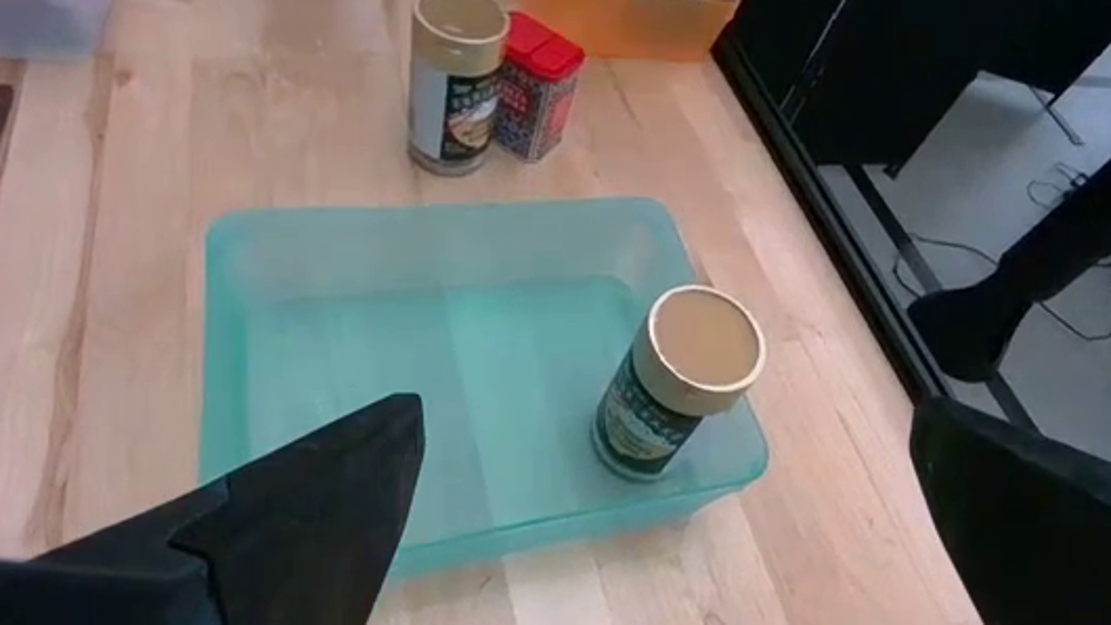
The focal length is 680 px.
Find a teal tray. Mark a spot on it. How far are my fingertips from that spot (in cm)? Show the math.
Where the fingertips would meet: pixel (670, 419), depth: about 10.9 cm
Teal tray: pixel (470, 307), depth: about 42.1 cm
Forward = object depth - fingertip depth = 42.1 - 10.9 = 31.2 cm
Right of the fingertips: about -9.3 cm
Down from the fingertips: about -1.6 cm
Total distance = sqrt(forward^2 + right^2 + down^2) = sqrt(31.2^2 + (-9.3)^2 + (-1.6)^2) = 32.6 cm
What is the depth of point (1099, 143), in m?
2.554
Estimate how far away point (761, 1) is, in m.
1.440
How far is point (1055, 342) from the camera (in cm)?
182.5
